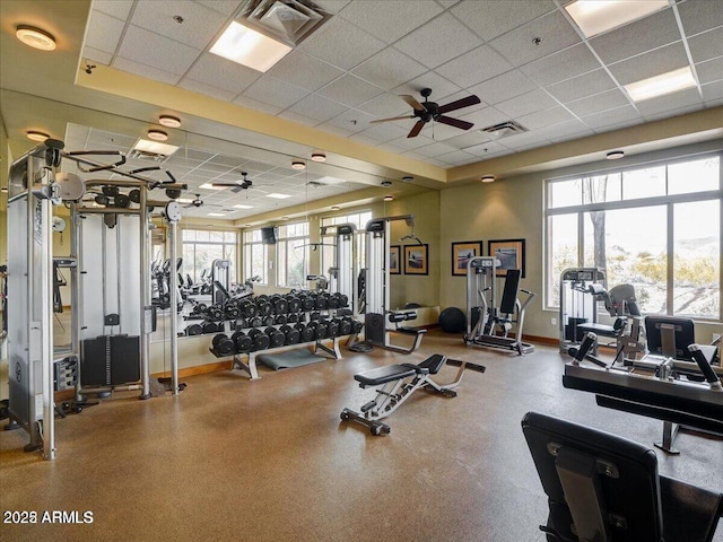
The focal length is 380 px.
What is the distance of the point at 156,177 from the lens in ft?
22.4

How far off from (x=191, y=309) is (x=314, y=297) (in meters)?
1.96

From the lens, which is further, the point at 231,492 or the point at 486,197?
the point at 486,197

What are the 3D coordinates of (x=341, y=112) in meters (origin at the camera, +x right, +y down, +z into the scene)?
(-0.25, -1.97, 4.69)

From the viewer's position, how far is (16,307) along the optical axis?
2.91m

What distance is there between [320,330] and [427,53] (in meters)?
3.54

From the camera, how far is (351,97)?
4273 millimetres

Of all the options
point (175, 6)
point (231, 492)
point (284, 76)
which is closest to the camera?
point (231, 492)

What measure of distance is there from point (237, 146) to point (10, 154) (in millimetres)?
2838

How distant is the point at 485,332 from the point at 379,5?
5222 millimetres

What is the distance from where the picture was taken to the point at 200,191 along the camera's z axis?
7.41 m

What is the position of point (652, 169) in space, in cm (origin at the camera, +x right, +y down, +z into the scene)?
(429, -149, 557)

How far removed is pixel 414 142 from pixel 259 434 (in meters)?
4.57

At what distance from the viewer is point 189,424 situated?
323cm

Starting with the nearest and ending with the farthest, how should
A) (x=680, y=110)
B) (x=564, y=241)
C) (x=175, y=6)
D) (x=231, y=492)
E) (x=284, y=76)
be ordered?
1. (x=231, y=492)
2. (x=175, y=6)
3. (x=284, y=76)
4. (x=680, y=110)
5. (x=564, y=241)

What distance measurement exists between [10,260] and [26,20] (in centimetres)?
176

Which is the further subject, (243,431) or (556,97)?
(556,97)

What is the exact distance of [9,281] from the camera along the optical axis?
9.91ft

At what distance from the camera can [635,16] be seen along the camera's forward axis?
2924mm

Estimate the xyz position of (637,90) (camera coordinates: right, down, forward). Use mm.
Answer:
(3047, -1988, 4168)

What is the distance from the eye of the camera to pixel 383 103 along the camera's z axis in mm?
4434

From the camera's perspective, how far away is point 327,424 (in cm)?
323

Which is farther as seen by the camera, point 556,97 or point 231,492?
point 556,97
